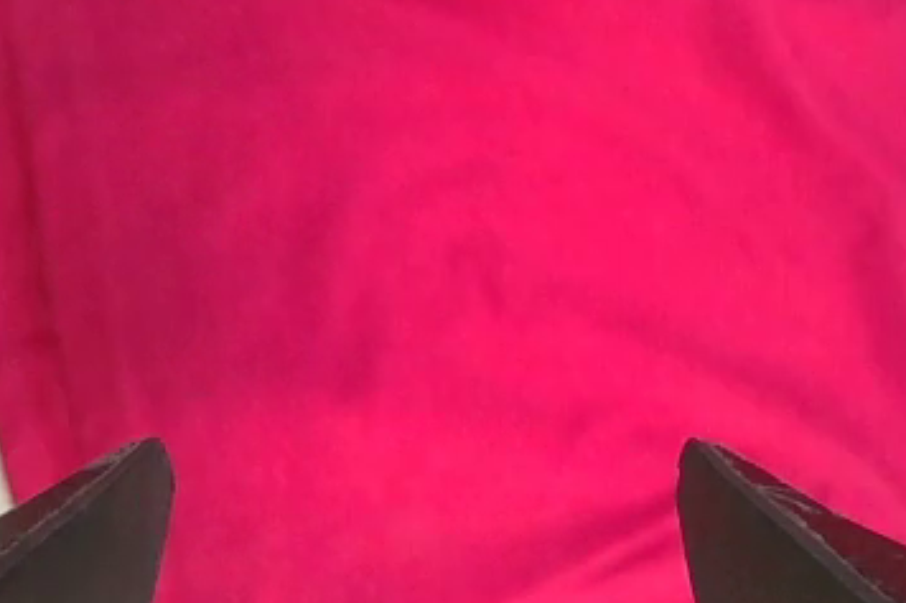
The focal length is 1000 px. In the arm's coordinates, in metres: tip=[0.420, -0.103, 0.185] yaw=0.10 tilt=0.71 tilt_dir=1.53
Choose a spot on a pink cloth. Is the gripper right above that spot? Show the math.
Pink cloth: at (479, 113)
Where the gripper would land: (362, 306)
Offset right in the picture ~ 0.036 m
Offset up in the picture ~ 0.059 m
Picture right, in the arm's axes = (cos(yaw), sin(yaw)) = (cos(0.10), sin(0.10)) = (0.995, 0.100)
Picture up, in the arm's axes = (-sin(yaw), cos(yaw)) = (-0.100, 0.995)
Move = offset right * picture right + offset up * picture up = 0.036 * (0.995, 0.100) + 0.059 * (-0.100, 0.995) = (0.030, 0.062) m
Target = tip + move = (0.420, -0.103) + (0.030, 0.062) = (0.450, -0.041) m
Length of the move = sqrt(0.030**2 + 0.062**2) = 0.069 m
Lined up (within 0.02 m)? 0.069 >= 0.02, so no
